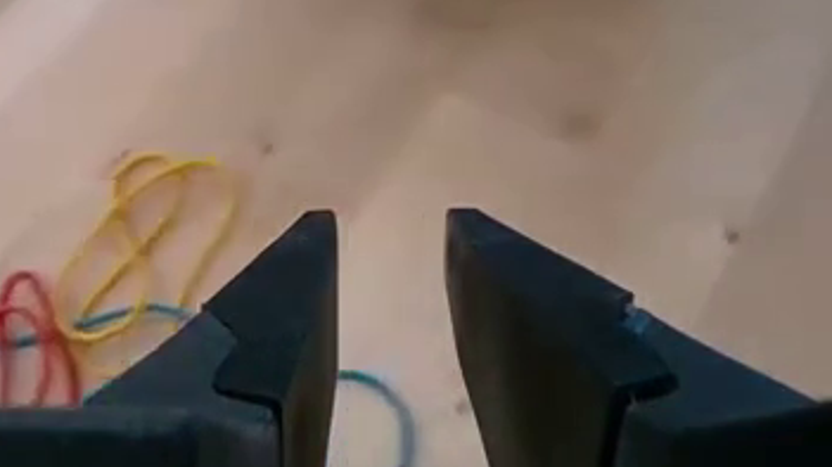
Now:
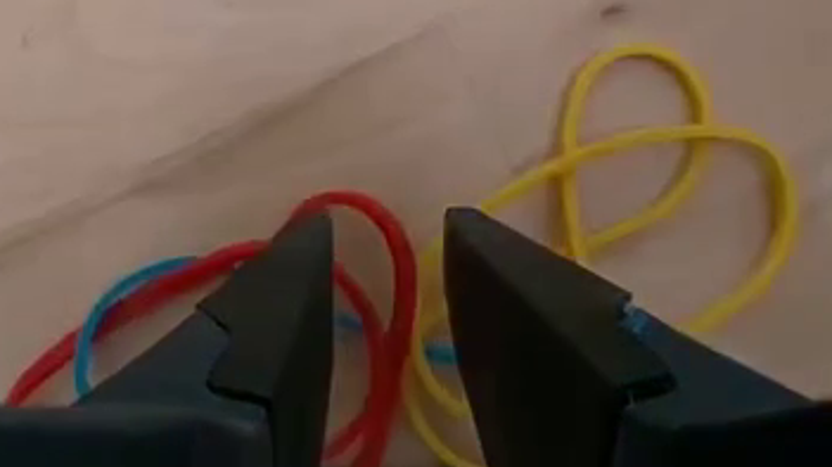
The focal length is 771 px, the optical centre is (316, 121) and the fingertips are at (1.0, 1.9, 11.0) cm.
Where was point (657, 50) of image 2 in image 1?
[149, 147]
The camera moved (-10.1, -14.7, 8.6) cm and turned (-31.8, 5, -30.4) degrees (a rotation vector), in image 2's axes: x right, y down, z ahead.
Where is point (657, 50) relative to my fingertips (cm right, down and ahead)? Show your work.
Match in image 1: (149, 147)
Lens distortion: small
Corrected for the turn = (149, 147) rotated by (31.8, -5, 30.4) degrees = (182, -442)
Shift in y = -442 - 50 = -492 px
Pixels from centre = -442 - 121 = -563 px
Depth = (focal length * move down - pixels from centre * move ahead) / shift = (771 * (-14.7) - (-563) * 8.6) / (-492) = (-11333.7 - (-4841.8)) / (-492) = -6491.9 / (-492) = 13.2 cm
Right of the camera = (x - centre x) * depth / focal length = (657 - 316) * 13.2 / 771 = 5.8 cm
Down from the camera = (y - centre y) * depth / focal length = (50 - 121) * 13.2 / 771 = -1.2 cm
Offset = (right, down, depth) - fingertips = (5.8, -1.2, 13.2) - (1.0, 1.9, 11.0) = (4.8, -3.1, 2.2) cm
Between the fingers? no
